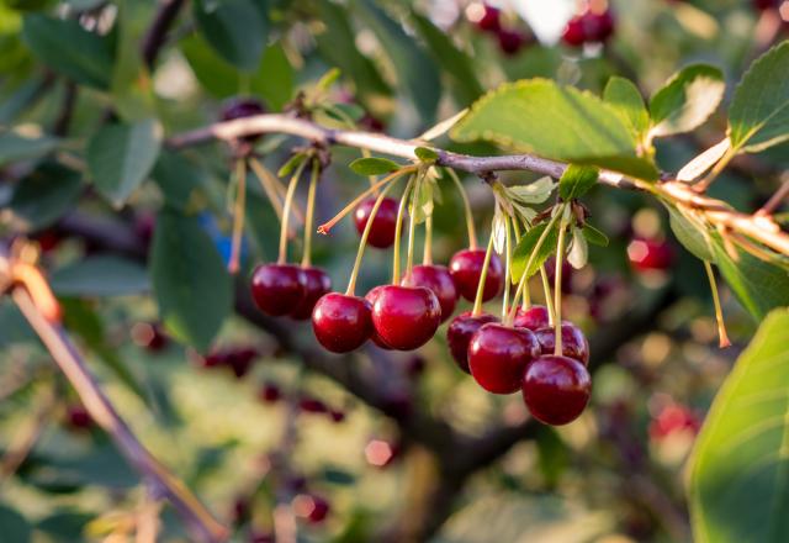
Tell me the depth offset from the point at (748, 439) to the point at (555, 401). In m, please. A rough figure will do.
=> About 0.06 m further away.
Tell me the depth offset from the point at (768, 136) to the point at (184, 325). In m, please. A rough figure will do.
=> About 0.17 m further away.
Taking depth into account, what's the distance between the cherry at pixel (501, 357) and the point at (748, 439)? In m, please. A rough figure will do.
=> approx 0.08 m
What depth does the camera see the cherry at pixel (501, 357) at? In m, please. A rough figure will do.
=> About 0.35 m.
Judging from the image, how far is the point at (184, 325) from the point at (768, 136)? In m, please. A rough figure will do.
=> 0.24 m
